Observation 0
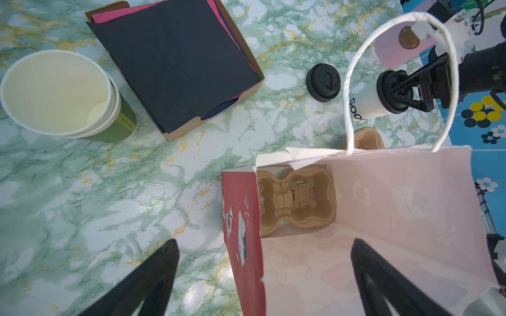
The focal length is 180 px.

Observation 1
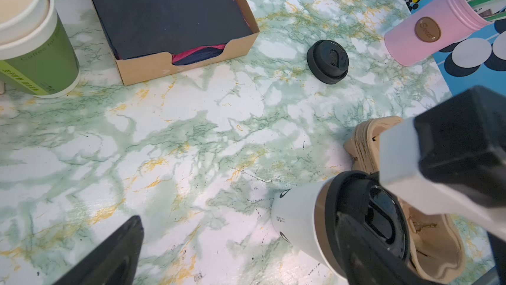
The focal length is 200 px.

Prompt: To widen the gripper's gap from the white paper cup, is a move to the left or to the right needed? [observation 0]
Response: right

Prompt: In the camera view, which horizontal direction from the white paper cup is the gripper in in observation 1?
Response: right

